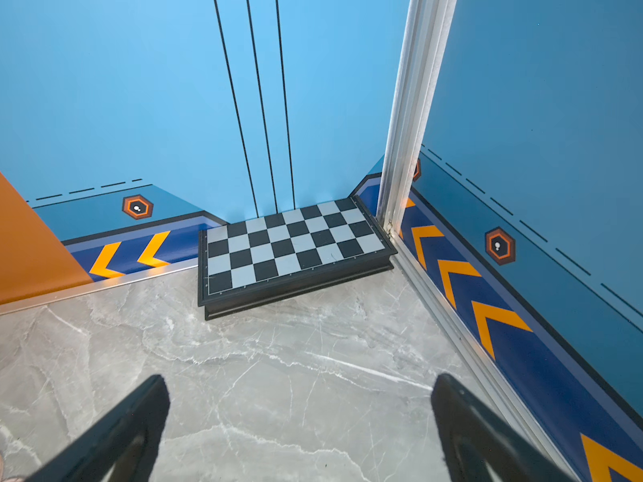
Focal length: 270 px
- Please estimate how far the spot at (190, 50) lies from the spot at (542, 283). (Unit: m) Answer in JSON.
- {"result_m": 0.484}
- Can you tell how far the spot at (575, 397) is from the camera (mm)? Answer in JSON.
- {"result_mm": 320}
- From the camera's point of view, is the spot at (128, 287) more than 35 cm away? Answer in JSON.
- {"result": true}
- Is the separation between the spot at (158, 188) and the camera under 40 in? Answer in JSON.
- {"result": true}
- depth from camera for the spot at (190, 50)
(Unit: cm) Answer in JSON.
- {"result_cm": 31.6}
